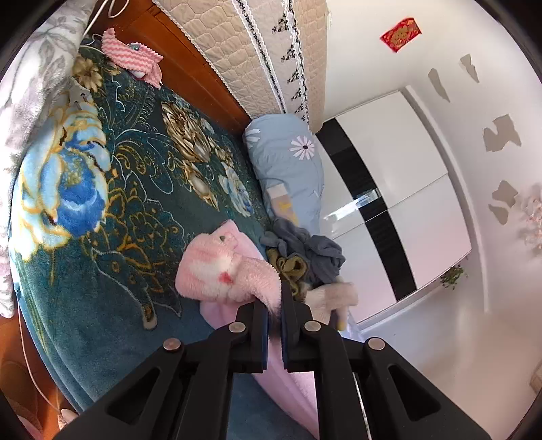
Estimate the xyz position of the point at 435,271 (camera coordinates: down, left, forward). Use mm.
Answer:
(456, -1906, 1800)

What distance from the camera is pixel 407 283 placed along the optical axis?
1.887 m

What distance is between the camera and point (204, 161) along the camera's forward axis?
1.624 ft

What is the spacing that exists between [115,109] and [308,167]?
2.836ft

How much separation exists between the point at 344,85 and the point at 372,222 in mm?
1308

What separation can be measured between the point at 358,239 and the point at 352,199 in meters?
0.394

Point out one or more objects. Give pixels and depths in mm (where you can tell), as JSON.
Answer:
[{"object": "light blue daisy quilt", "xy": [288, 169], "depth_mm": 887}, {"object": "pink striped cloth", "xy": [132, 58]}, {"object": "dark green flowered blanket", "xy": [102, 237], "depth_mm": 145}, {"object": "pink fleece garment", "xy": [220, 271]}]

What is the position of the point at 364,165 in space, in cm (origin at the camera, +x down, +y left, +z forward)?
(-66.4, -93.9, 182.7)

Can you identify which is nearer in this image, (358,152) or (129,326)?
(129,326)

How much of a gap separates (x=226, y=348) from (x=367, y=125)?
2.285 m

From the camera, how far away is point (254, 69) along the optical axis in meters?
0.562

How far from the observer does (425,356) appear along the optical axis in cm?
202.6

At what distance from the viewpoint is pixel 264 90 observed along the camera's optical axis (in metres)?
0.707

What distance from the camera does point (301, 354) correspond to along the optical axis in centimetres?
6.4

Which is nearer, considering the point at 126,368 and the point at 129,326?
the point at 126,368

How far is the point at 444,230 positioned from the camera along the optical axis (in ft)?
5.653

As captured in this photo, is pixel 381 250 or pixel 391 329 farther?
pixel 391 329

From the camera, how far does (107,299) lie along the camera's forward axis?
0.125 meters
